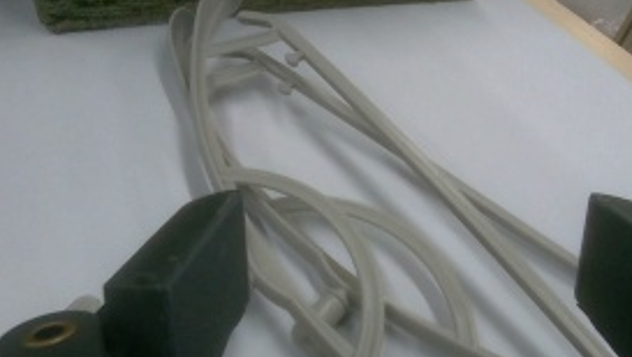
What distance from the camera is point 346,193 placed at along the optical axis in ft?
0.909

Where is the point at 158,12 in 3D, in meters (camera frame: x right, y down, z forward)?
(-0.110, -0.117, 0.369)

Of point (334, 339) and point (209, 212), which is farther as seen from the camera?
point (334, 339)

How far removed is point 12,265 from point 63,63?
0.496 feet

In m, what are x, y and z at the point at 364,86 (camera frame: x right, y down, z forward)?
(0.035, -0.064, 0.354)

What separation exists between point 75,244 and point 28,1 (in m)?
0.224

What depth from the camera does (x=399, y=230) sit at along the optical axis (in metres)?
0.252

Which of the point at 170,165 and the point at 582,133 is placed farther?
the point at 582,133

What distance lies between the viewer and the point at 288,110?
32.5 cm

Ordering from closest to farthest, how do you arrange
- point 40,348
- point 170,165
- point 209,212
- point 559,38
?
1. point 40,348
2. point 209,212
3. point 170,165
4. point 559,38

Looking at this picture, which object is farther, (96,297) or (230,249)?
(96,297)

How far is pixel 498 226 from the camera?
273 millimetres

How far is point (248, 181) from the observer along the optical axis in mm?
254

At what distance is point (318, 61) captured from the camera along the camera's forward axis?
325 mm

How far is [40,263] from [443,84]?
27.8 cm

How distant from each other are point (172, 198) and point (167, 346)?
20.0 centimetres

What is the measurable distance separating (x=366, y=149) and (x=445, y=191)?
69 mm

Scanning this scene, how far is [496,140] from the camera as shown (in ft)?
1.082

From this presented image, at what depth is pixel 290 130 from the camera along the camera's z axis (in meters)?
0.310

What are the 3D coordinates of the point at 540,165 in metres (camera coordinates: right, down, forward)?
(0.147, -0.008, 0.316)

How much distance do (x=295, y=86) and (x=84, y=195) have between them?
13.9 cm

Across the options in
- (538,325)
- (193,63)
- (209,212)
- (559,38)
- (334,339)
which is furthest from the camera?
(559,38)

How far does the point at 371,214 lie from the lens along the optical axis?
257 millimetres
